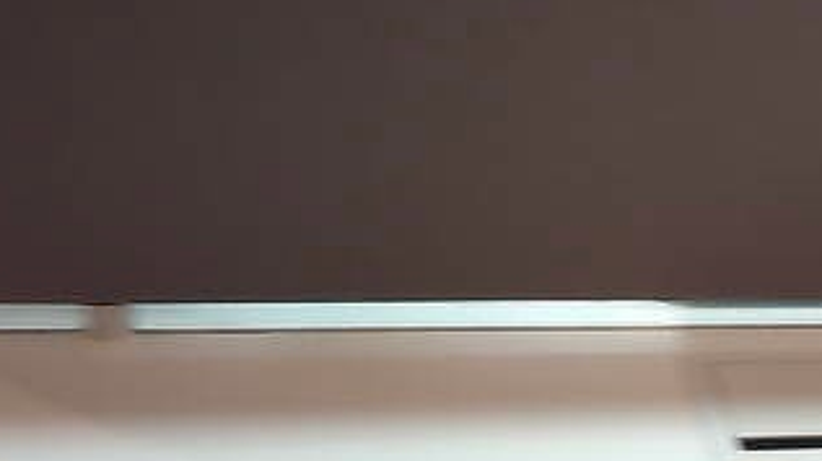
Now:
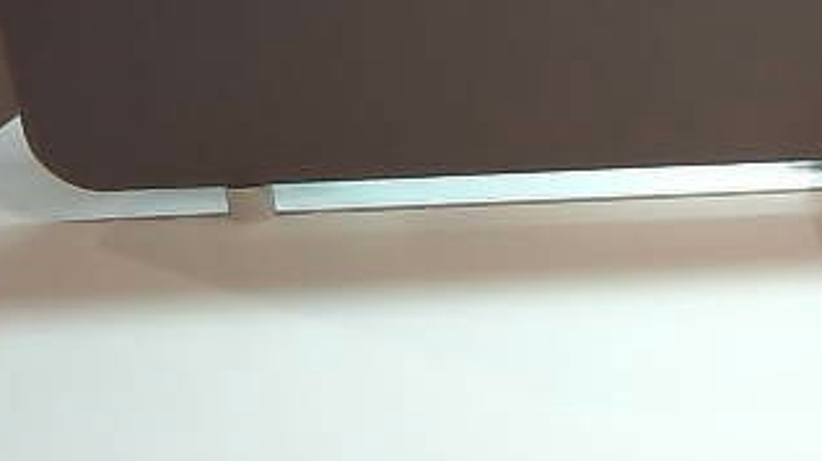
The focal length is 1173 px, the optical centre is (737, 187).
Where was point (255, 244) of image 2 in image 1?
[112, 367]
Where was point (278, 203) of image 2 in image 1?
[135, 321]
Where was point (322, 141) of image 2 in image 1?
[192, 264]
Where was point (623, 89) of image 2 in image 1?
[502, 226]
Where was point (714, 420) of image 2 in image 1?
out of view
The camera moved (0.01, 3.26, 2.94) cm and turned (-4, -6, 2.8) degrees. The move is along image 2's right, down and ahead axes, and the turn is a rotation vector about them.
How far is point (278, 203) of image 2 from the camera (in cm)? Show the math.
In image 1: (135, 321)
Lens distortion: small
With the camera's turn undone = (135, 321) rotated by (4, 6, -2.8) degrees = (291, 259)
Parallax in y = 259 - 203 = 56 px
Pixels from centre = 259 - 187 = 72 px
Depth = (focal length * move down - pixels from centre * move ahead) / parallax = (1173 * 3.26 - 72 * 2.94) / 56 = (3823.98 - 211.68) / 56 = 3612.3 / 56 = 64.5 cm
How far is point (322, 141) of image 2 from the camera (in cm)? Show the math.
In image 1: (192, 264)
Lens distortion: small
With the camera's turn undone = (192, 264) rotated by (4, 6, -2.8) degrees = (338, 203)
Parallax in y = 203 - 141 = 62 px
Pixels from centre = 203 - 187 = 16 px
Depth = (focal length * move down - pixels from centre * move ahead) / parallax = (1173 * 3.26 - 16 * 2.94) / 62 = (3823.98 - 47.04) / 62 = 3776.94 / 62 = 60.9 cm
